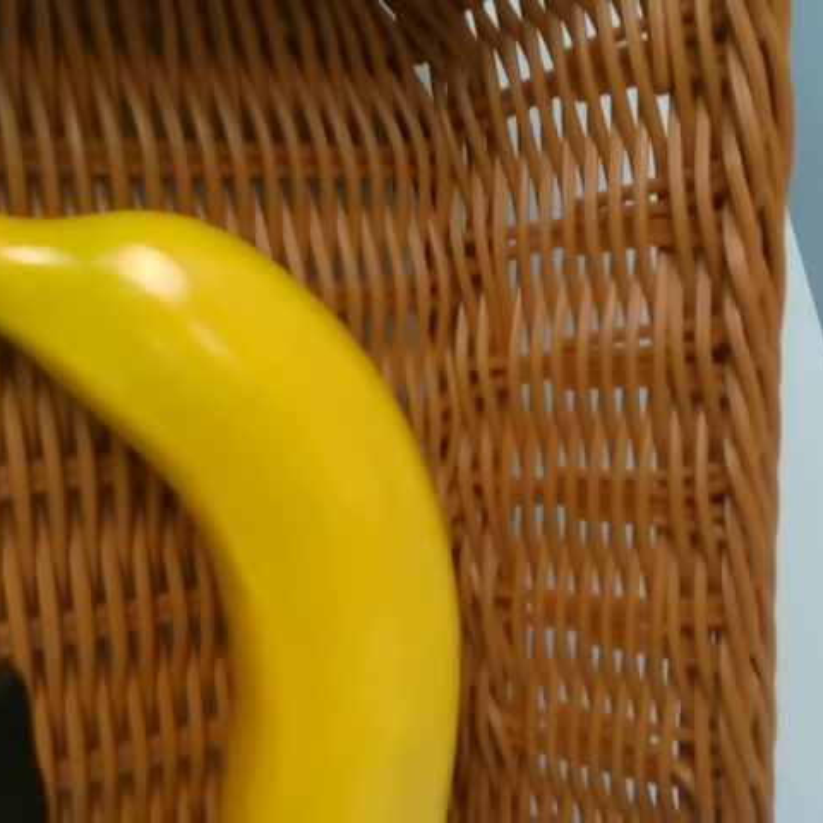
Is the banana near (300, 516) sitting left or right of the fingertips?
left
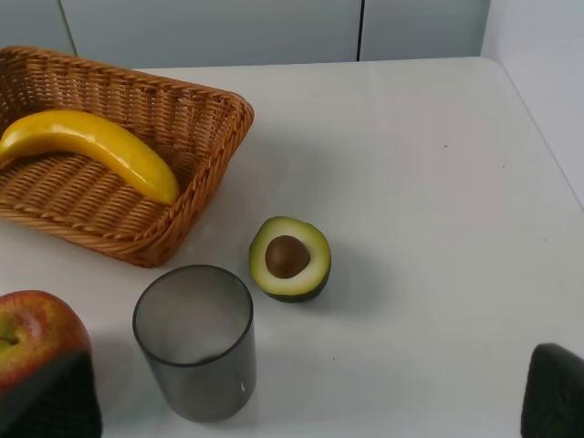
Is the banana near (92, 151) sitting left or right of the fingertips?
left
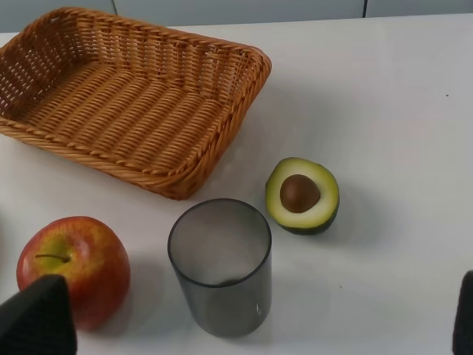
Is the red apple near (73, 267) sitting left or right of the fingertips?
left
